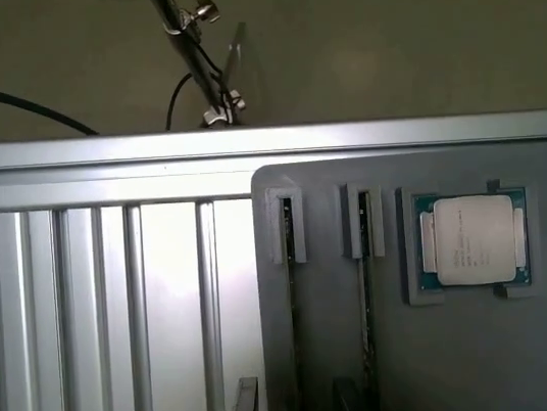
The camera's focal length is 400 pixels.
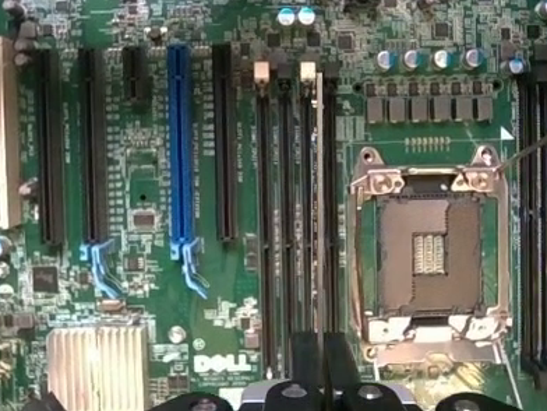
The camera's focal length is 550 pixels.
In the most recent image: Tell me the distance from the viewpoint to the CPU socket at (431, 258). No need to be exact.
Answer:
That's 26cm.
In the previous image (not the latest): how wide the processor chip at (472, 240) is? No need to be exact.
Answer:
4cm, roughly.
